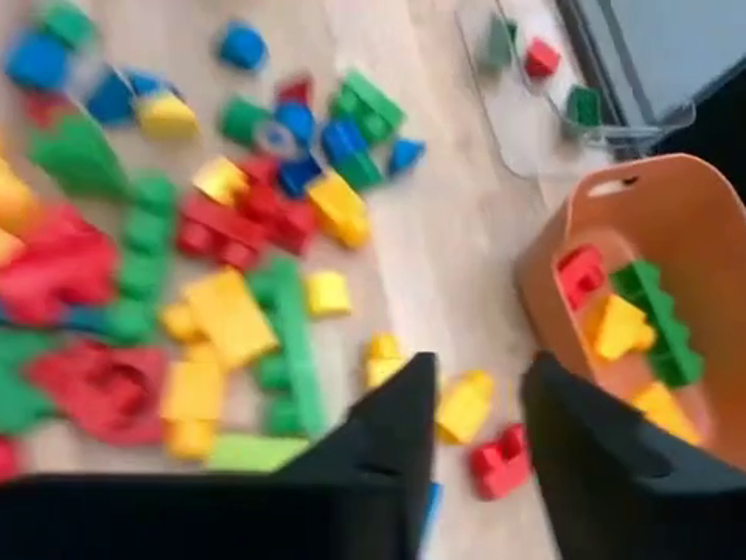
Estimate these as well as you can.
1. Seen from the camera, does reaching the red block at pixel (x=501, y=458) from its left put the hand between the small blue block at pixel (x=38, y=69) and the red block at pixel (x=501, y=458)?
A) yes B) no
A)
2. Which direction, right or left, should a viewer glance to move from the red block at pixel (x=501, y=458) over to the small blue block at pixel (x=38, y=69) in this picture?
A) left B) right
A)
